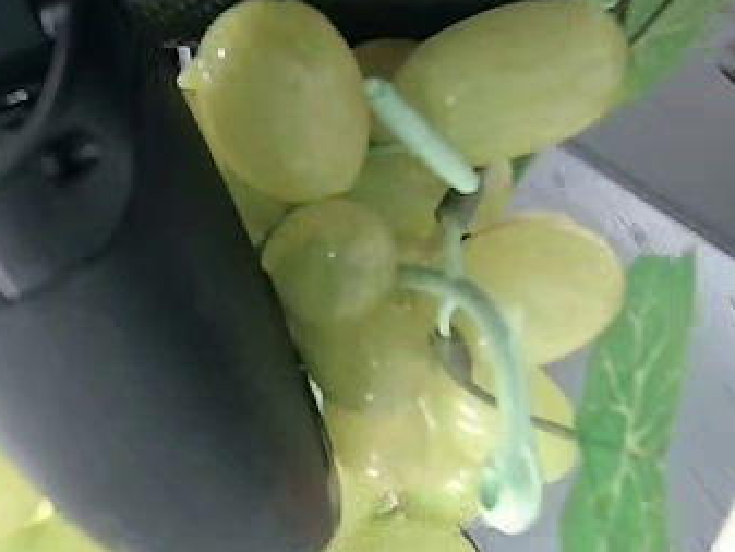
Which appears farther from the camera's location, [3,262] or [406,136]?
[406,136]

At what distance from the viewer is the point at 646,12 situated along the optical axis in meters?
0.115

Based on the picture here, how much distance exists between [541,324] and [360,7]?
0.049 meters

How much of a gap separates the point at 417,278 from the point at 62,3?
2.24 inches

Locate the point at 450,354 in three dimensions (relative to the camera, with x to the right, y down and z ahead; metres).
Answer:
(0.011, 0.010, 0.094)

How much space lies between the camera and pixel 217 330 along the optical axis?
0.072 m

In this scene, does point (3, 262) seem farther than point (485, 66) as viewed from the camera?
No

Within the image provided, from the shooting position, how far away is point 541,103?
86 mm

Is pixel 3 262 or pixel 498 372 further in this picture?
pixel 498 372

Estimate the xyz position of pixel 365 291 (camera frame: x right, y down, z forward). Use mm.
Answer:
(-1, 2, 87)

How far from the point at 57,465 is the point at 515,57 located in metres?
0.073

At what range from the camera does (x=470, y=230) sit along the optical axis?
9.9 centimetres

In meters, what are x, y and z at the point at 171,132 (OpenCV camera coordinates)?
(-0.020, -0.015, 0.063)

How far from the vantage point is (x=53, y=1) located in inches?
2.15

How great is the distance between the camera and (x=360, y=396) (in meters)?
0.091

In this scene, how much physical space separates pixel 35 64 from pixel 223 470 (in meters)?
0.050

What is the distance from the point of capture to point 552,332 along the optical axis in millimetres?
97

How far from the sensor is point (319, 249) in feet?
0.273

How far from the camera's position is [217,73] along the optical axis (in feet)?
0.245
